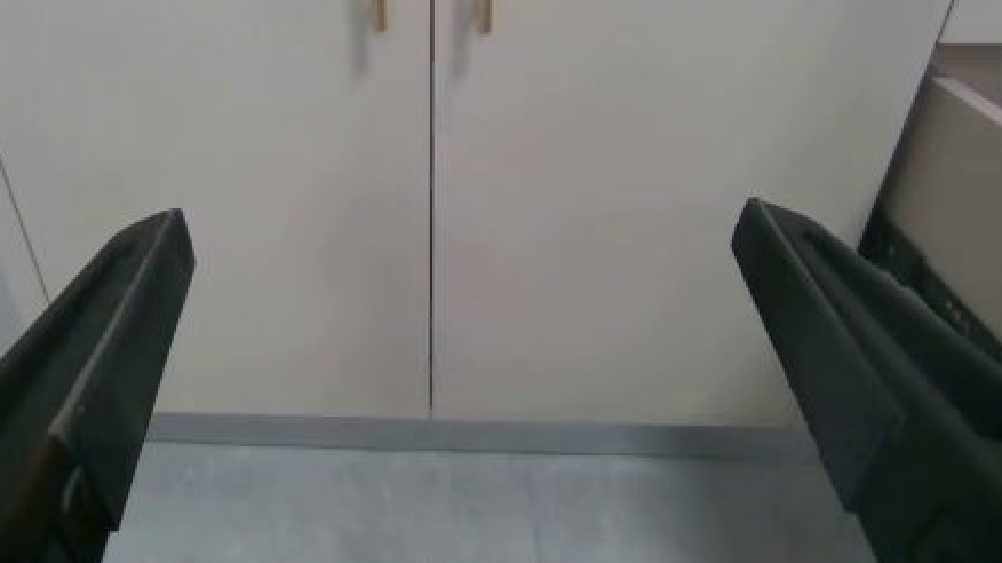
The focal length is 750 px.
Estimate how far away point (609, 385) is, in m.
0.82
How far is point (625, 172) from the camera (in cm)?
66.8
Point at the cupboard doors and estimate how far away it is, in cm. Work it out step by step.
Pixel: (600, 115)
Edge pixels: (436, 129), (898, 135)
Size in the image = √((898 - 436)² + (135 - 129)²) = 462 px
Actual size ≈ 39.5 cm
Distance = focal length · actual size / size in the image = 750 · 39.5 / 462 = 64.1 cm
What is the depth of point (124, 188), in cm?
70.2
